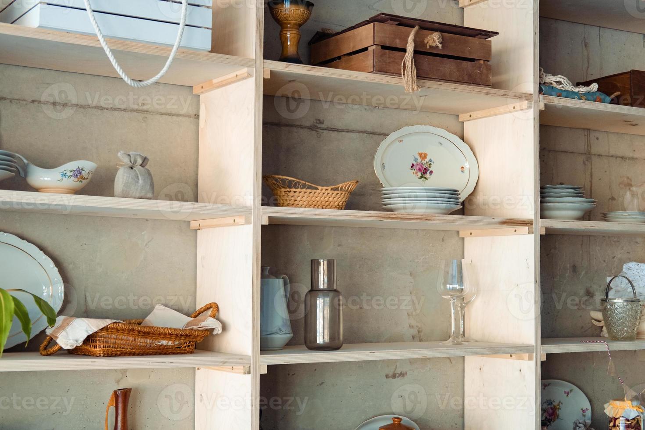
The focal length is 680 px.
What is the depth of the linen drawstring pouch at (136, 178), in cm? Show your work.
Opposite edges: (133, 151), (133, 198)
Actual size ≈ 12.2 cm
Size in the image = 198 - 151 = 47 px
Distance = focal length * actual size / size in the image = 680 * 12.2 / 47 = 176.5 cm
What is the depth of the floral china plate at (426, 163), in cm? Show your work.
Opposite edges: (374, 154), (479, 173)
Actual size ≈ 37.2 cm
Size in the image = sqrt((479 - 374)^2 + (173 - 154)^2) = 107 px
Distance = focal length * actual size / size in the image = 680 * 37.2 / 107 = 236.4 cm
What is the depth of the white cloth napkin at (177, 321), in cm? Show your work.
Opposite edges: (143, 320), (222, 330)
Actual size ≈ 23.3 cm
Size in the image = sqrt((222 - 143)^2 + (330 - 320)^2) = 80 px
Distance = focal length * actual size / size in the image = 680 * 23.3 / 80 = 198.1 cm
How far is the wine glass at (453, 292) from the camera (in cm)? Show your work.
Opposite edges: (453, 259), (453, 344)
Actual size ≈ 27.7 cm
Size in the image = 344 - 259 = 85 px
Distance = focal length * actual size / size in the image = 680 * 27.7 / 85 = 221.6 cm
